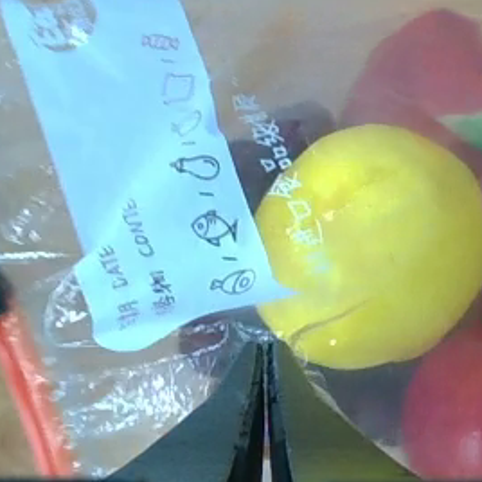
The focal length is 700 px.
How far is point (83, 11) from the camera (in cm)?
21.6
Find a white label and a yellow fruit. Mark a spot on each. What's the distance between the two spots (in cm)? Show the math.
White label: at (112, 67), depth ≈ 20.9 cm
Yellow fruit: at (376, 222), depth ≈ 18.9 cm
Offset in the image plane ≈ 9.0 cm
Depth offset = 20.9 - 18.9 = 2.0 cm
Distance = √(offset in the image plane² + depth offset²) = √(9.0² + 2.0²) = 9.2 cm
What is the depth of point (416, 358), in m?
0.20
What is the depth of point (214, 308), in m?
0.18
